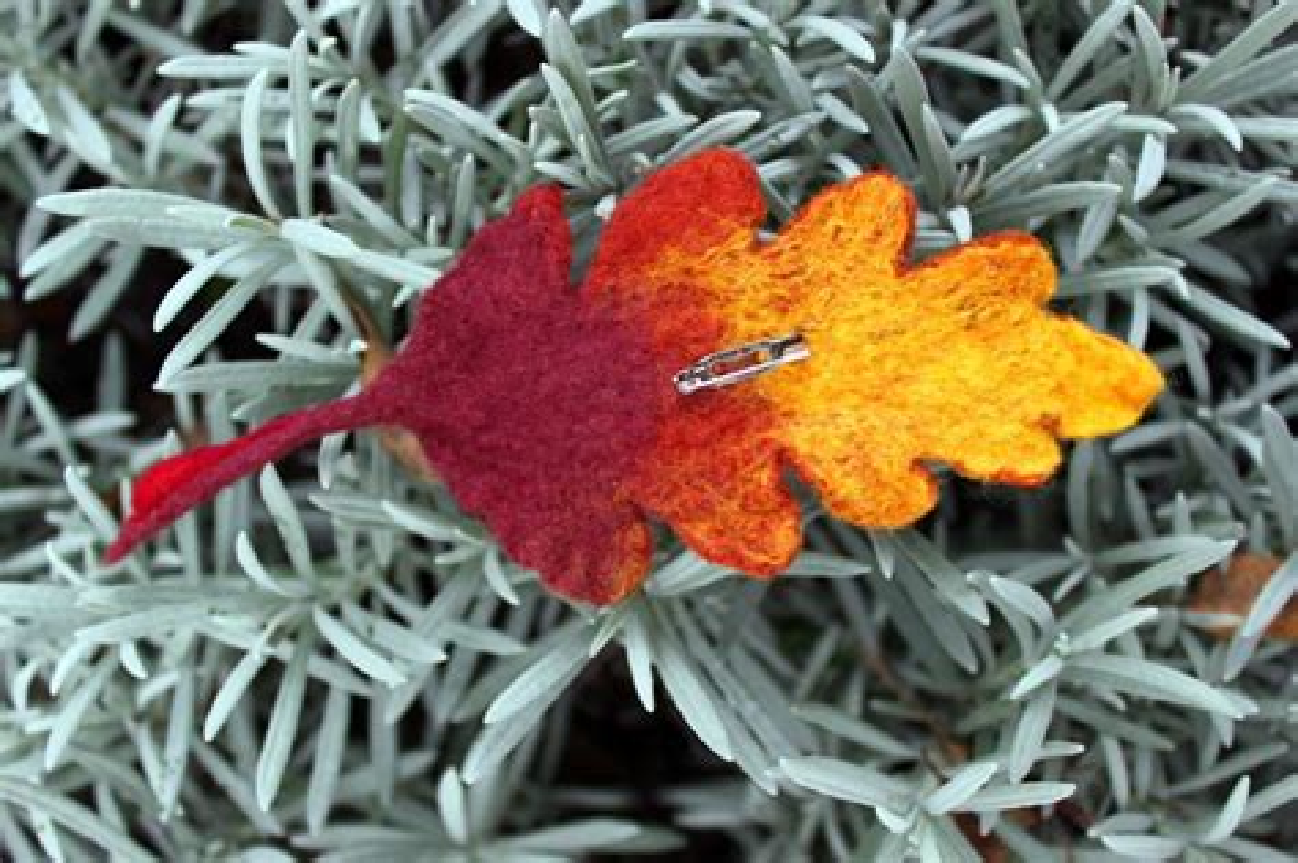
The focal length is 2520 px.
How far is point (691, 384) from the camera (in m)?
0.351
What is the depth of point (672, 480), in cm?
35.2
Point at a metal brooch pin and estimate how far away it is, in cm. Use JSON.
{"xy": [740, 363], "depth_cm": 35.6}
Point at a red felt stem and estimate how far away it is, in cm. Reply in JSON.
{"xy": [228, 467], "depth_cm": 34.9}
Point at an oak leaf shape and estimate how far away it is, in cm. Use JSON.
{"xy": [718, 456], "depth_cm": 35.1}
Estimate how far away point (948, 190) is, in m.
0.380
